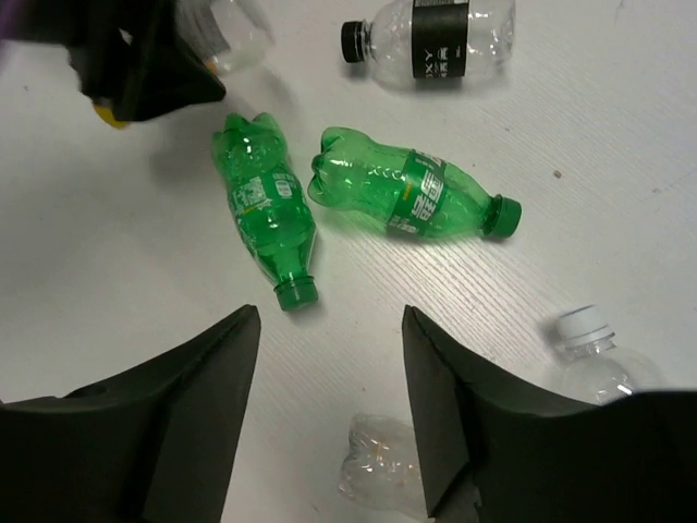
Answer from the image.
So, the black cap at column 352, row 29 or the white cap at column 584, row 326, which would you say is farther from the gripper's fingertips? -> black cap
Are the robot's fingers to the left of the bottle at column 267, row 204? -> nope
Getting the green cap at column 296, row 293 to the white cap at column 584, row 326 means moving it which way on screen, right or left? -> right
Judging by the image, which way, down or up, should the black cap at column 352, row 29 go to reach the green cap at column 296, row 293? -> down
